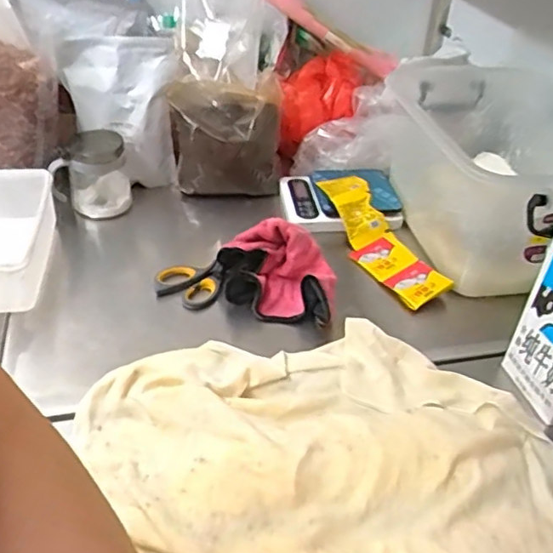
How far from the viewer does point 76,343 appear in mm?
715

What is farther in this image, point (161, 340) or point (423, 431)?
point (161, 340)

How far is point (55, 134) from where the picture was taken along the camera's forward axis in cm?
89.4

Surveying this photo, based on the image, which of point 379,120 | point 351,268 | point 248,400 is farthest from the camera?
point 379,120

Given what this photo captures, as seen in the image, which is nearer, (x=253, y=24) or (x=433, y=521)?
(x=433, y=521)

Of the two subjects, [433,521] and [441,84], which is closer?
[433,521]

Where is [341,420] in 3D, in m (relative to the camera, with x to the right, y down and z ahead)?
(0.064, 0.142, 0.585)

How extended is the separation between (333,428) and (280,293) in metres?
0.23

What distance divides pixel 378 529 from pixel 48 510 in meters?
0.31

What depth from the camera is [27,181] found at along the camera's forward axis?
83.7cm

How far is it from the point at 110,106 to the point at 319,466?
0.62 metres

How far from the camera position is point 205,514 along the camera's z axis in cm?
52.0

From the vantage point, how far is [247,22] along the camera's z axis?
3.362 feet

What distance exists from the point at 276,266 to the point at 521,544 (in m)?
0.41

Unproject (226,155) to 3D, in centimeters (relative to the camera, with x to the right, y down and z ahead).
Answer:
(-7.6, -18.4, 90.1)

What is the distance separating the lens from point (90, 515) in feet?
0.98

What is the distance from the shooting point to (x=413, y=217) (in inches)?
35.75

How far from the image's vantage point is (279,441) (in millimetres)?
558

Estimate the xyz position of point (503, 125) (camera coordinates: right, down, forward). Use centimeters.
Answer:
(34.2, -22.8, 89.2)

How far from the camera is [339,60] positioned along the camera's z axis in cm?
99.5

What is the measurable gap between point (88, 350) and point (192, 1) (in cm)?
66.0

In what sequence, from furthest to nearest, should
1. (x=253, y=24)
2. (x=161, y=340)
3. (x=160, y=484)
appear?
(x=253, y=24), (x=161, y=340), (x=160, y=484)

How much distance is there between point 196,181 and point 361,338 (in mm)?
409
